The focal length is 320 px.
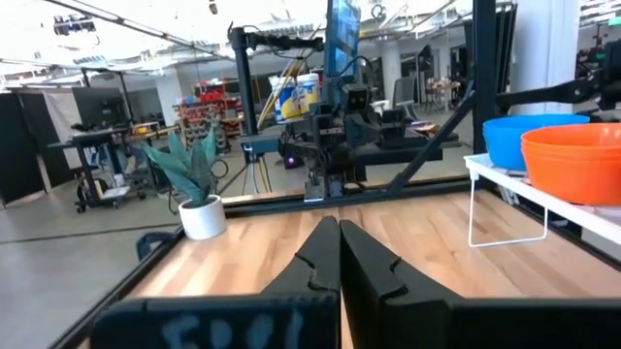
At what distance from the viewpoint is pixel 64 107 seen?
3.974 m

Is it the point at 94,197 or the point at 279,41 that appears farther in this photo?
the point at 94,197

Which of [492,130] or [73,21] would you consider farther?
[73,21]

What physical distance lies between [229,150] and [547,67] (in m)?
4.147

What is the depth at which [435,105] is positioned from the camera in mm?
3698

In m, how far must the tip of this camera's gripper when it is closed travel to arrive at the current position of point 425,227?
0.437

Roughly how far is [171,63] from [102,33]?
86.8 centimetres

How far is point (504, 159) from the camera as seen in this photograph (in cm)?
42.6

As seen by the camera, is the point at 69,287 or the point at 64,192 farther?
the point at 64,192

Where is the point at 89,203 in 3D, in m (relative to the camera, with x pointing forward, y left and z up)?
(3.407, 2.448, -0.281)

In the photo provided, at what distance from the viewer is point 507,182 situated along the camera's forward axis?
0.380m

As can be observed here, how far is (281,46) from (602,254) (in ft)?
3.503

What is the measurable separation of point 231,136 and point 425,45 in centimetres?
278.6

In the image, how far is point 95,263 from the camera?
2.295 metres

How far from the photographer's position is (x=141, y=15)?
3.660 m

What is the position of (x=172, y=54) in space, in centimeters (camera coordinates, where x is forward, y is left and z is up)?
(408.7, 184.8, 160.9)

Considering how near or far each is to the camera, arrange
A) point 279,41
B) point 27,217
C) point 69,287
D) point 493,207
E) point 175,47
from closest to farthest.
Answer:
point 493,207, point 279,41, point 69,287, point 27,217, point 175,47

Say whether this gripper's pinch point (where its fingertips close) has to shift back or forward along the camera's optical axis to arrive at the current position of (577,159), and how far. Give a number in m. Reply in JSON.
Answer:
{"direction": "forward", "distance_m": 0.172}

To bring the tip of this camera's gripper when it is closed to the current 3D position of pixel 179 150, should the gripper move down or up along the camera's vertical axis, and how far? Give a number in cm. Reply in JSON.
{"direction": "up", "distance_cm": 7.5}

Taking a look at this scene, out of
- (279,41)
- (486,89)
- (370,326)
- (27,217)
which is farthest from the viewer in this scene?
(27,217)

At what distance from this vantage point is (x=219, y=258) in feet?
1.672

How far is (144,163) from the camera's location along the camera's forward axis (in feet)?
12.188

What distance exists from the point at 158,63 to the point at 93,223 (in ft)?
7.380

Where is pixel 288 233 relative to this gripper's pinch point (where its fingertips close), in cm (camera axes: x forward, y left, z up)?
(44.5, 5.3, -7.9)

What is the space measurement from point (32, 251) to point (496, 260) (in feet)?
11.319

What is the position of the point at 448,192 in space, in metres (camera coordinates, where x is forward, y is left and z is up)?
(0.618, -0.267, -0.030)

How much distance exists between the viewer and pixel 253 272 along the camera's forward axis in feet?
1.514
